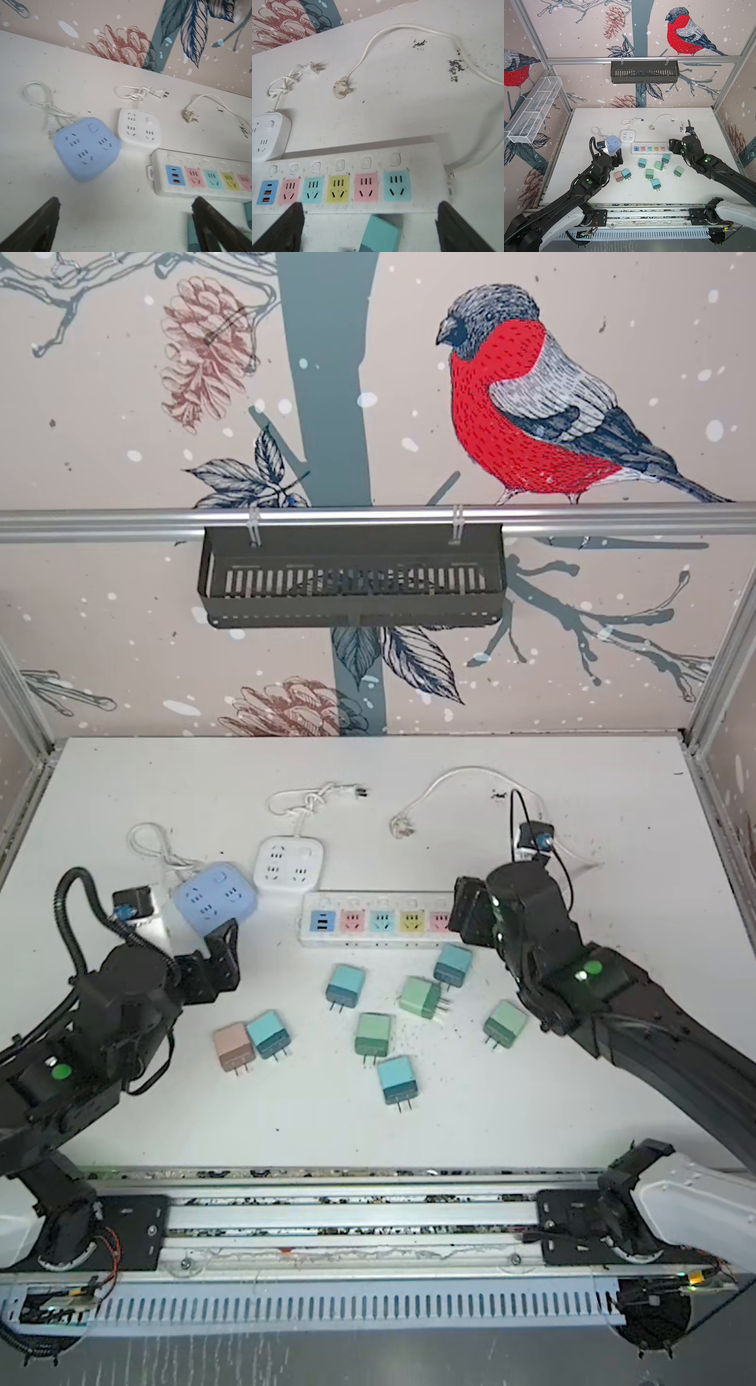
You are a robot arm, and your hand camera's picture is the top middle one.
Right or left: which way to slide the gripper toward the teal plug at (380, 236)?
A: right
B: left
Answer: A
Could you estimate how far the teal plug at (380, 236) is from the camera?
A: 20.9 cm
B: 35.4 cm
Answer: A
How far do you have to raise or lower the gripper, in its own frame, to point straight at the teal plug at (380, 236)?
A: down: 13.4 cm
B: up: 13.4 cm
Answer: A
